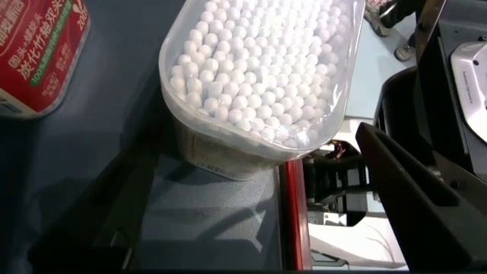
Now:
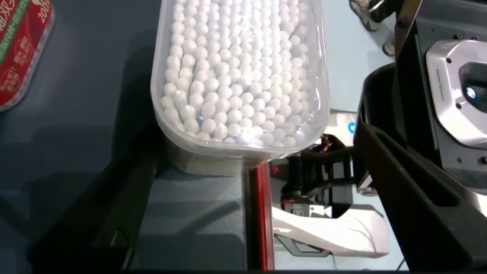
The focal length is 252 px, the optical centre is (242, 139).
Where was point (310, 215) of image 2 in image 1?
[325, 223]
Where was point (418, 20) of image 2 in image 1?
[440, 23]
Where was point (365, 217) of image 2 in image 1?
[381, 225]
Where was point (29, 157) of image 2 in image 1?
[67, 162]
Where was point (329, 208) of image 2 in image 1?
[344, 216]
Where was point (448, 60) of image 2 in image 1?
[475, 62]
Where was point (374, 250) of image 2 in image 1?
[391, 259]
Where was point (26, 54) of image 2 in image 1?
[66, 60]
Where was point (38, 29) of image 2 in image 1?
[76, 36]
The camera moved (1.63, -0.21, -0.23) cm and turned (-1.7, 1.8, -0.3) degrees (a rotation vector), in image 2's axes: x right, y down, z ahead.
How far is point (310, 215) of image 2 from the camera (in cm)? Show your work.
Match in image 1: (325, 223)
Lens distortion: small
Without the rotation = (325, 223) rotated by (1.7, -1.8, 0.3) degrees = (315, 214)
Disparity in x = 315 - 310 = 5 px, too small to triangulate
Estimated depth: about 88.4 cm
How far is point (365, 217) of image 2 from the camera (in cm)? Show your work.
Match in image 1: (381, 225)
Lens distortion: small
Without the rotation = (381, 225) rotated by (1.7, -1.8, 0.3) degrees = (369, 216)
Disparity in x = 369 - 365 = 4 px, too small to triangulate
Estimated depth: about 91.7 cm
